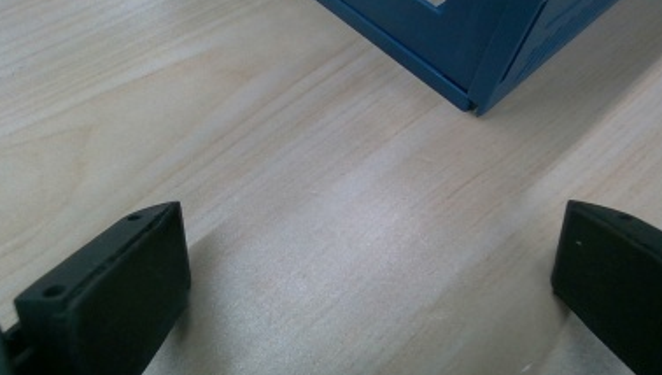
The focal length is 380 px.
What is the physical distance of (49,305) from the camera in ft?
0.175

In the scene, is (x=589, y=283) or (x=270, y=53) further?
(x=270, y=53)

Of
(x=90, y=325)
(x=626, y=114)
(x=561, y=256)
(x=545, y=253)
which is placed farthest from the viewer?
(x=626, y=114)

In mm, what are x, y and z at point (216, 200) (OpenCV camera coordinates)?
(-32, 4, 107)

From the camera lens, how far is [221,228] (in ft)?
0.338

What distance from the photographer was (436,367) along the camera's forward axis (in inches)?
3.41

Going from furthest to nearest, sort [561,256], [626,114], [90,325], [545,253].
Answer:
[626,114] > [545,253] > [561,256] > [90,325]

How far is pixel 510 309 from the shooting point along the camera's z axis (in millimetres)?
92

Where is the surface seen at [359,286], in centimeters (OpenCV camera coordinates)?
(0.7, 2.5, 9.5)

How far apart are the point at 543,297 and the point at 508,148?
4.4 centimetres

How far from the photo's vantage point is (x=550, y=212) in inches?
4.09

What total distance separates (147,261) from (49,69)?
103 millimetres

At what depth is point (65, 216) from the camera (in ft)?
0.346

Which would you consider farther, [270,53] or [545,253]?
[270,53]

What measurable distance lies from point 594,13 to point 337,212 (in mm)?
114

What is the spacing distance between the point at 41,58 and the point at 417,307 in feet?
0.495

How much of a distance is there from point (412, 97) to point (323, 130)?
0.032 meters

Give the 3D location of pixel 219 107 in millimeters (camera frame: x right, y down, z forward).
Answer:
(-36, -26, 122)

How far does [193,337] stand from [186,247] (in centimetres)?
2.1

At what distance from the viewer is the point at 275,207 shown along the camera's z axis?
0.106 metres

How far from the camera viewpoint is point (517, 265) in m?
0.097

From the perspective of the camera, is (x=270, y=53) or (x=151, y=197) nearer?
(x=151, y=197)

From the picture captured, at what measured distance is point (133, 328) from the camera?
6.8 centimetres
